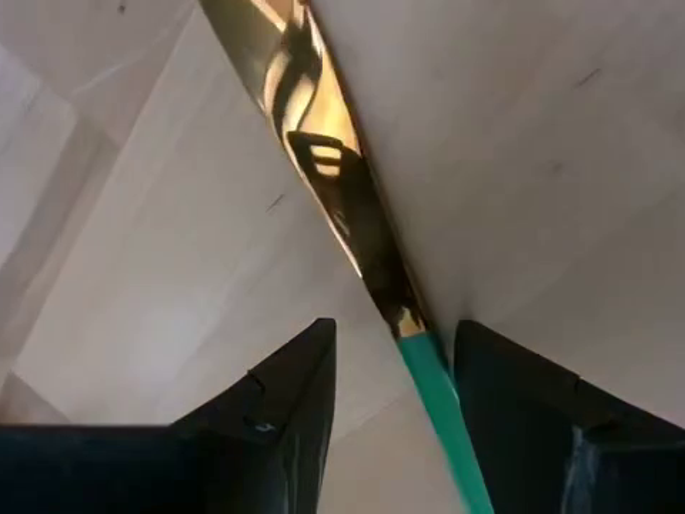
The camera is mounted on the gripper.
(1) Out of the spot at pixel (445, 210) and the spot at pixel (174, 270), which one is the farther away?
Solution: My answer is the spot at pixel (174, 270).
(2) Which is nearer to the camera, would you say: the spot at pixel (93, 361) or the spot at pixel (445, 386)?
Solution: The spot at pixel (445, 386) is nearer the lens.
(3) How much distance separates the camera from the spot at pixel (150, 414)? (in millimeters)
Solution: Looks like 162 mm.
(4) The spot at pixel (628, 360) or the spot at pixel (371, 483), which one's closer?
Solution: Looks like the spot at pixel (628, 360).
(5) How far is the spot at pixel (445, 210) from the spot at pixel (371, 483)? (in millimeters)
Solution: Just about 92 mm.
